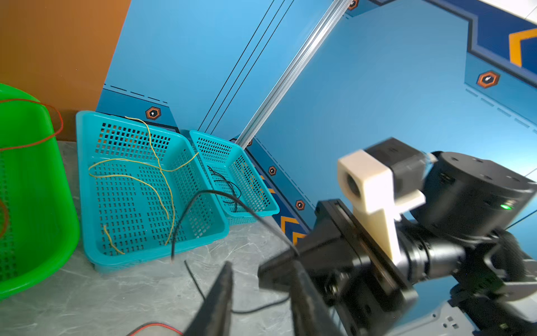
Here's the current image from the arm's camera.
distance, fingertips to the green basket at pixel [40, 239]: 0.38 metres
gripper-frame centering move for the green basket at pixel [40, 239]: left by 0.33 metres, then down by 0.13 metres
